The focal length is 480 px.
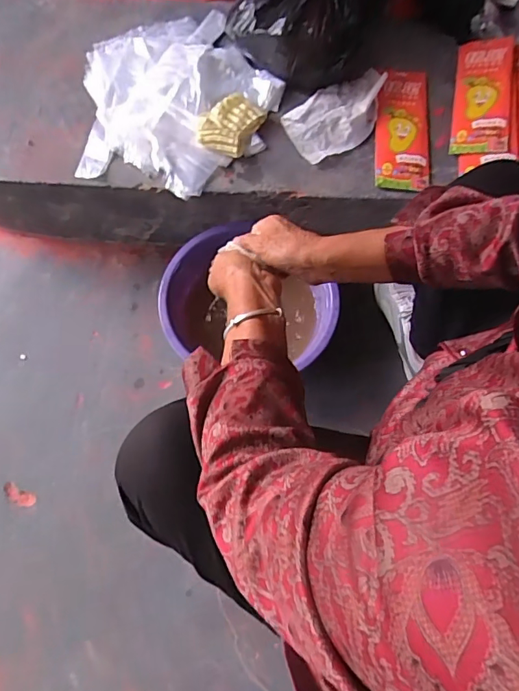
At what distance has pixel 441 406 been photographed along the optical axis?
0.24 meters

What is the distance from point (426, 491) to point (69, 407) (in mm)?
769

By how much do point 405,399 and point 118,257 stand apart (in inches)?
27.08

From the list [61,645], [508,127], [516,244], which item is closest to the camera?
[516,244]

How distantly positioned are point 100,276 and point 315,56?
0.54m

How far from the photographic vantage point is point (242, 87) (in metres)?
0.84

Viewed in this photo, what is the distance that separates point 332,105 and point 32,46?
1.759ft

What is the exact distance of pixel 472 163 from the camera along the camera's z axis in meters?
0.81

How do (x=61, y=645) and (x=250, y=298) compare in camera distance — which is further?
(x=61, y=645)

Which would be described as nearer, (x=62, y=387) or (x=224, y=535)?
(x=224, y=535)

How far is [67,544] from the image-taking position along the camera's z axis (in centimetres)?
76.4

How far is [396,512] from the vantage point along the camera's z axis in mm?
175

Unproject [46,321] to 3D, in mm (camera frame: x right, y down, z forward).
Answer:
(-390, -43, 874)

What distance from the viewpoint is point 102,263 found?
2.956 feet

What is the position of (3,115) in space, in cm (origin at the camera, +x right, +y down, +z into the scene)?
(-41.9, -37.8, 78.2)

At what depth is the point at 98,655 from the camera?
715 millimetres

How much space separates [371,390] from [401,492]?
0.67 meters

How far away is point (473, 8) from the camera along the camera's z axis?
92.9cm

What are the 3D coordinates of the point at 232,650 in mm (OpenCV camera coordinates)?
(-42, 472, 739)

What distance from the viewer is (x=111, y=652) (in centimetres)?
71.9

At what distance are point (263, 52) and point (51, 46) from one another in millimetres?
371

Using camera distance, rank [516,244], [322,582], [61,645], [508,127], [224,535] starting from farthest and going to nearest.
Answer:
[508,127] → [61,645] → [516,244] → [224,535] → [322,582]

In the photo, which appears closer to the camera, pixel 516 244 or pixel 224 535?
pixel 224 535
